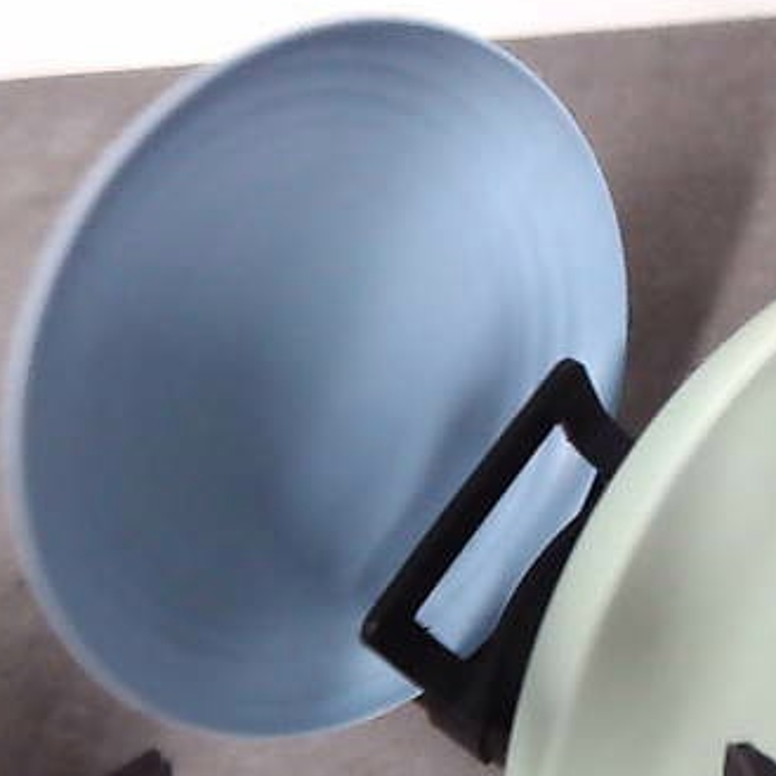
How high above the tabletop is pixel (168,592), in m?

0.111 metres.

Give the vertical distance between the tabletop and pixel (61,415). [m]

0.167 metres.

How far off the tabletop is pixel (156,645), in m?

0.107 metres.

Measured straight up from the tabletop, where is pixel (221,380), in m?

0.132 metres.

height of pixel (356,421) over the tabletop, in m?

0.087 metres.

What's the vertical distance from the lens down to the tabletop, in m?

0.343 metres.

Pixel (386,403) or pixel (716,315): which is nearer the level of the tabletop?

Pixel (716,315).

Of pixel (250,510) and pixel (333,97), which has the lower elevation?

Pixel (250,510).

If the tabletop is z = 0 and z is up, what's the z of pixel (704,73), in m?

0.000 metres.

